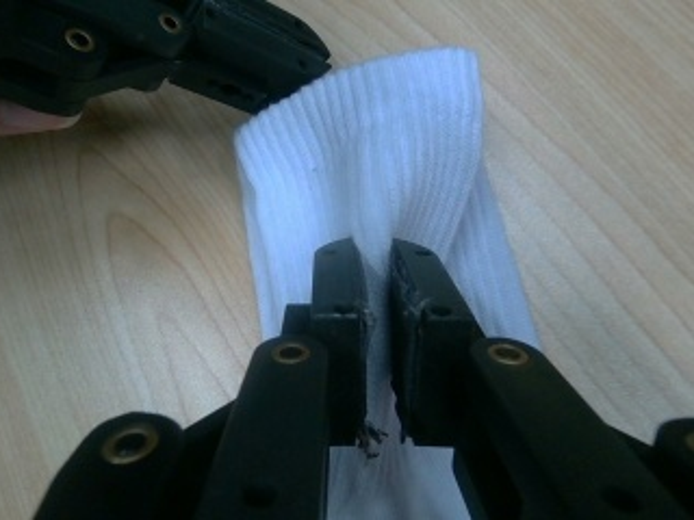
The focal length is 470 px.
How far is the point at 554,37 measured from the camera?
0.155 m

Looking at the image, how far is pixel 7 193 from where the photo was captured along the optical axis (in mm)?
152

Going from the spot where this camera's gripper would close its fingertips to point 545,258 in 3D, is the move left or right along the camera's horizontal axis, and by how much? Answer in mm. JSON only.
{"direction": "right", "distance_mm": 51}

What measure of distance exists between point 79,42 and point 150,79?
0.019m

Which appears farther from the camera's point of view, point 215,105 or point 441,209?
point 215,105

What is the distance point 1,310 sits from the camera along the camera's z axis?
13.9 centimetres

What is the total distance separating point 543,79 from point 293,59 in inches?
3.32

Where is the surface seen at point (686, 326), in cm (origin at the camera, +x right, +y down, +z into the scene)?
(8.7, 1.7, 12.5)

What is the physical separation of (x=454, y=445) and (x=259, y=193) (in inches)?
2.93

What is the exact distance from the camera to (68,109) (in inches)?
3.90

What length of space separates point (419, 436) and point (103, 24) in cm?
9.9

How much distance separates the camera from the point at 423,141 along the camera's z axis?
104mm

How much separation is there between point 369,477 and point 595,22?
155 mm

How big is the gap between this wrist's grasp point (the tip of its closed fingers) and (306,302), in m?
0.014

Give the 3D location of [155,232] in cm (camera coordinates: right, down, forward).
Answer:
(-6.0, -0.8, 14.4)

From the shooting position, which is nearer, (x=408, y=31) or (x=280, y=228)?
(x=280, y=228)

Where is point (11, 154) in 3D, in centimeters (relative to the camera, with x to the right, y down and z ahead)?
(-11.6, -3.6, 15.6)

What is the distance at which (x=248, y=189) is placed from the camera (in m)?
0.124

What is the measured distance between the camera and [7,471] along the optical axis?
0.125 metres

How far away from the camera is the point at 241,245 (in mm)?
140

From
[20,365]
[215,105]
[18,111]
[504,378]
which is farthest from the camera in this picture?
[215,105]

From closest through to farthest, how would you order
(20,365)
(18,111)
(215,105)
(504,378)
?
(504,378) < (18,111) < (20,365) < (215,105)

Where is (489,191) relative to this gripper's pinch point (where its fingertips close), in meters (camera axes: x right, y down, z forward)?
(0.037, -0.026, 0.024)

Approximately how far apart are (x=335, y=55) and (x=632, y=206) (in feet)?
0.338

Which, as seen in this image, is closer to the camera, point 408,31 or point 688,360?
point 688,360

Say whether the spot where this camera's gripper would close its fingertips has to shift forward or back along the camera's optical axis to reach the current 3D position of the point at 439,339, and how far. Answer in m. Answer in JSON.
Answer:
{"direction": "back", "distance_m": 0.039}

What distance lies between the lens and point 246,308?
13.4 cm
